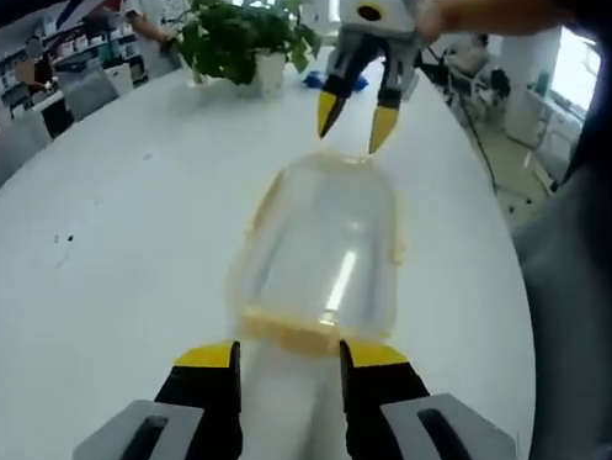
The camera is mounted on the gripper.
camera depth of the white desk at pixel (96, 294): 20.6 centimetres
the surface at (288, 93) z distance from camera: 62.6 centimetres
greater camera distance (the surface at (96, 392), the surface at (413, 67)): the surface at (413, 67)
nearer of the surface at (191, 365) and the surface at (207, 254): the surface at (191, 365)
